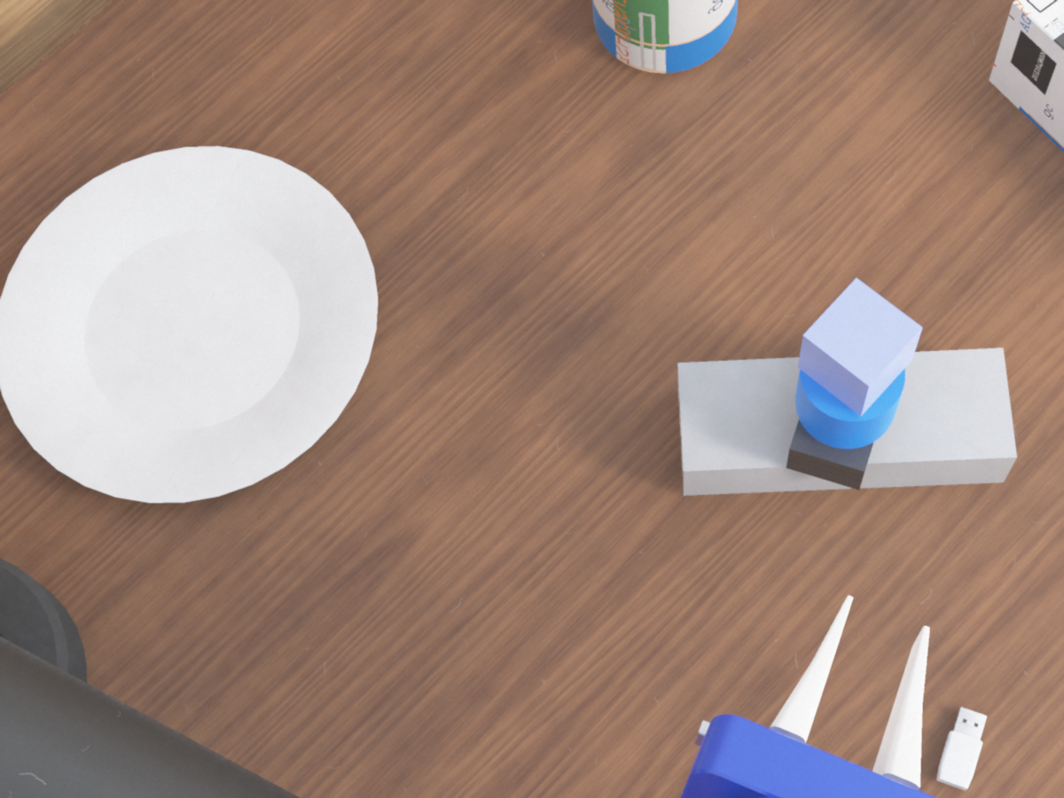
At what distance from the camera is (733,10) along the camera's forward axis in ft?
2.955

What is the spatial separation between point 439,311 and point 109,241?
17.8 centimetres

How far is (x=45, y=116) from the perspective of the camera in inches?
37.09

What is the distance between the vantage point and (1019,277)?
861 mm

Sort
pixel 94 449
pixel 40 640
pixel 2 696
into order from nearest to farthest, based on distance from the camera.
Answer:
pixel 2 696 < pixel 40 640 < pixel 94 449

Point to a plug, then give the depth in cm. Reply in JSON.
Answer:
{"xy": [962, 749], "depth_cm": 77.2}

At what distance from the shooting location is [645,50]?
89.7cm

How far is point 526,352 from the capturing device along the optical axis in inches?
34.17

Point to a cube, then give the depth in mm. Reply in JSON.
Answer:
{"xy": [858, 347], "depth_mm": 713}

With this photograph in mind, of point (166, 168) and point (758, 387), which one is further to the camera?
point (166, 168)

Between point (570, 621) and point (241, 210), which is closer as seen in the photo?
point (570, 621)

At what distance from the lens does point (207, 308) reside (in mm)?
887

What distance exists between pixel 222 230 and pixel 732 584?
0.322 metres

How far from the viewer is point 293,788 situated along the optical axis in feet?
2.617

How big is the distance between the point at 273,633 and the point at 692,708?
0.202 m

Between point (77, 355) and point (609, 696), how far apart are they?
0.321m

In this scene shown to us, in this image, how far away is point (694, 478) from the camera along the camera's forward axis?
2.658ft

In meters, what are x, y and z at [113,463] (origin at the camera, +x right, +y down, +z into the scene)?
(-0.205, 0.032, 0.850)

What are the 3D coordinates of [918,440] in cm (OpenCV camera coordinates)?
(17.8, 1.9, 79.7)
